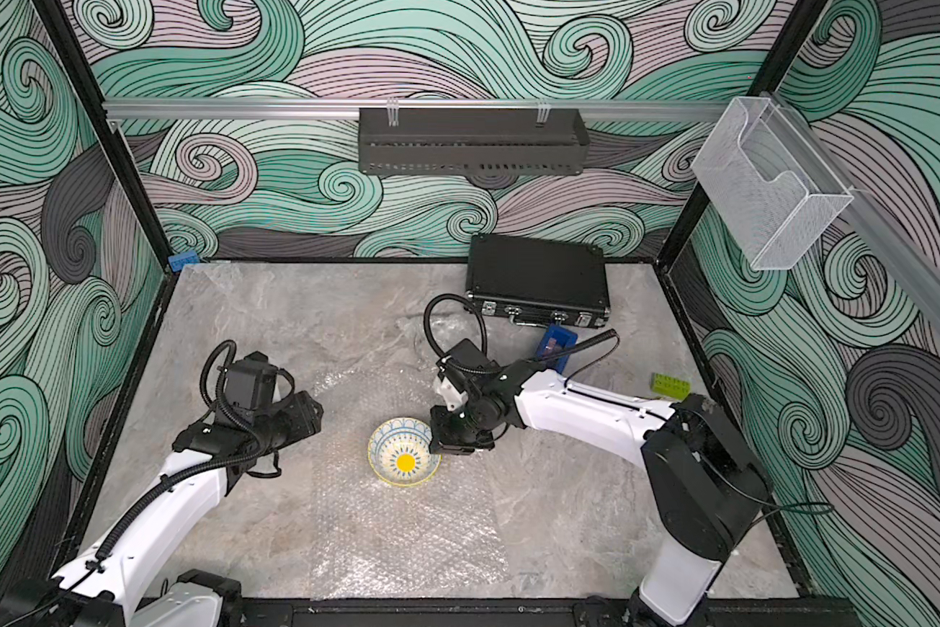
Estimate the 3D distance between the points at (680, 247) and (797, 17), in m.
0.501
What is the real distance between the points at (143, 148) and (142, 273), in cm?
27.9
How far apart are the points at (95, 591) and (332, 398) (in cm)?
59.4
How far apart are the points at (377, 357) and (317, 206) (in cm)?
37.2
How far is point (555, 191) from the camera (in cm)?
114.7
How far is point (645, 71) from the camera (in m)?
0.943
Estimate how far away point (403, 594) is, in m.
0.782
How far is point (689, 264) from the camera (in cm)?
118.5
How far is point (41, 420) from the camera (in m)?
0.845
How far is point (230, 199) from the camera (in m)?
1.158
